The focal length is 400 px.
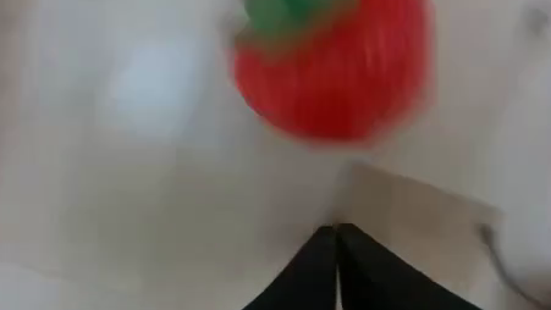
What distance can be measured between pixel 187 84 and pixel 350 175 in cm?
4.8

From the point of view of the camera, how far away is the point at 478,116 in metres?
0.103

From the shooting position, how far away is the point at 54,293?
11.2 cm

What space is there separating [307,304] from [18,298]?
94 millimetres

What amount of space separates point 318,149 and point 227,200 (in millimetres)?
28

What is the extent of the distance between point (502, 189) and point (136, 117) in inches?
3.98

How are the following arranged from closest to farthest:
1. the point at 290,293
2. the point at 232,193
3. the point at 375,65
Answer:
the point at 290,293, the point at 375,65, the point at 232,193

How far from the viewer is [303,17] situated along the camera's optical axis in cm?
9.1

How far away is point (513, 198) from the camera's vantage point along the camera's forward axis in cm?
10.7

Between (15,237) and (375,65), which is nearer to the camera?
(375,65)

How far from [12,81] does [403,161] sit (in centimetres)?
10.2

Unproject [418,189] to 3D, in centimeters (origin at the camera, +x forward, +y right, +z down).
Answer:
(10.7, 3.9, 1.0)

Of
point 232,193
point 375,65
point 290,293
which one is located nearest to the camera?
point 290,293

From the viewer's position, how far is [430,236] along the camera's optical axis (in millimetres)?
109

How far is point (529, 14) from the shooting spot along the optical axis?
9.9 cm

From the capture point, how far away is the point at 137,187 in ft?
0.351

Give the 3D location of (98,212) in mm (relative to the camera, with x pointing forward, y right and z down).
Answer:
(108, -48, 16)

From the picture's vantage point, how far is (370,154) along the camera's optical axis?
105 millimetres

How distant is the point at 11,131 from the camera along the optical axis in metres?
0.105

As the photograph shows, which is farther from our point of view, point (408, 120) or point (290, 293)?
point (408, 120)

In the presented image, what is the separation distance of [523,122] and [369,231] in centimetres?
5.1

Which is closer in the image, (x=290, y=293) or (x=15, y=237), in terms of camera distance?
(x=290, y=293)

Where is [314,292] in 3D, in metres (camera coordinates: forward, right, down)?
(0.066, 0.007, 0.023)
